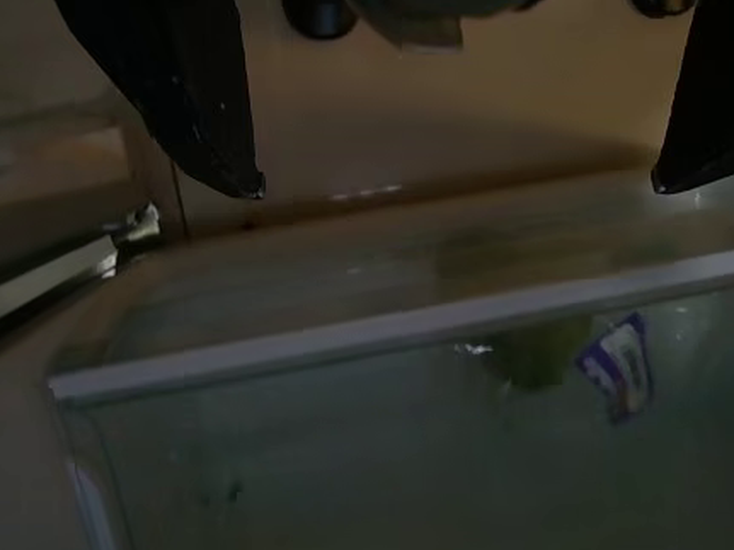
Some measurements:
When point (189, 84) and point (307, 50) are compared by distance to the camera, the closer is point (189, 84).
When point (53, 368) and point (171, 217) are compared by distance to the camera, the closer is point (53, 368).
When point (171, 5) and point (31, 387) are compared by distance to the camera, the closer is point (171, 5).
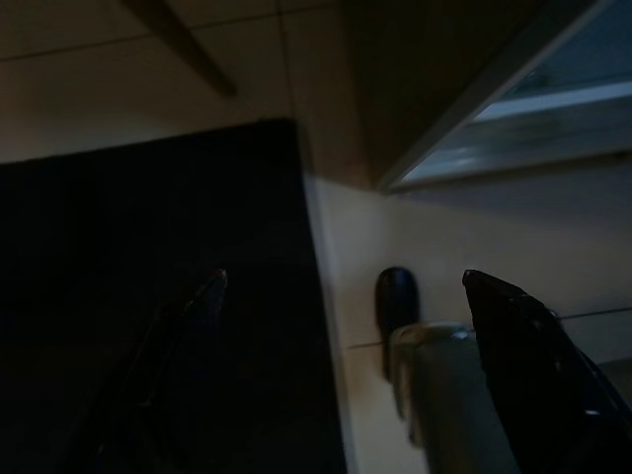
When point (531, 298) and point (615, 404) are compared by distance to the camera, the closer is point (615, 404).
When point (179, 403) and point (304, 180) are compared by distance to the camera, the closer is point (179, 403).
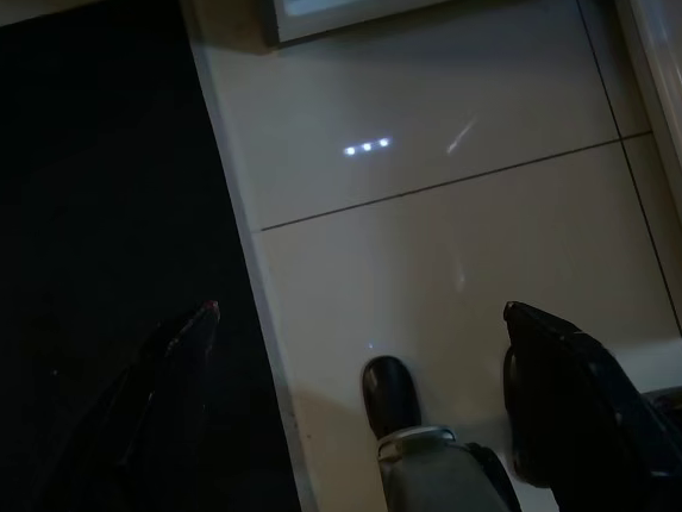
When the tiled floor located at (445, 191) and point (654, 426) are compared by distance to the camera, the closer is point (654, 426).
